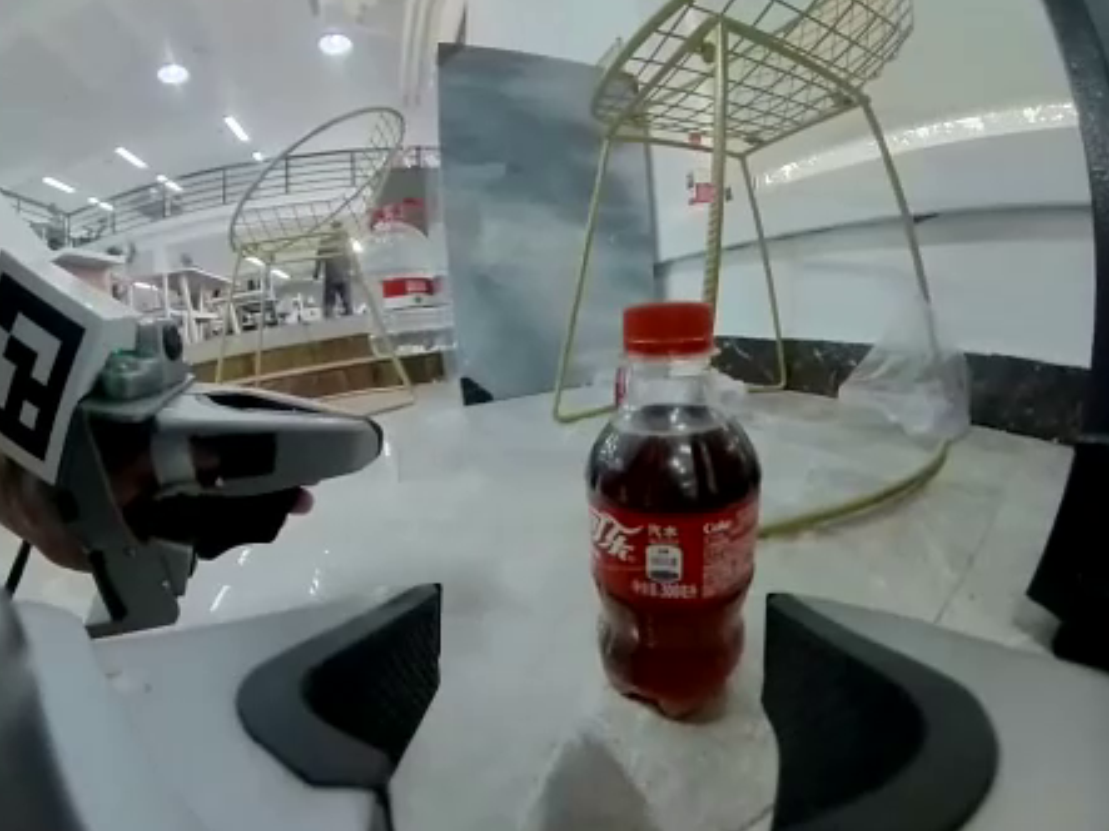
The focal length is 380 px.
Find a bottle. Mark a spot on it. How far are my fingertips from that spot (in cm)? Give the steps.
Where the fingertips would meet: at (565, 584), depth: about 10.7 cm
Bottle: at (672, 469), depth: about 10.7 cm
Ahead = object depth - fingertip depth = 10.7 - 10.7 = 0.0 cm
Right of the fingertips: about 3.1 cm
Down from the fingertips: about -3.5 cm
Total distance = sqrt(ahead^2 + right^2 + down^2) = sqrt(0.0^2 + 3.1^2 + (-3.5)^2) = 4.7 cm
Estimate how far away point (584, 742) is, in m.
0.124
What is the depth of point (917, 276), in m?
0.376
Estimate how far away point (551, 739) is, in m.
0.126
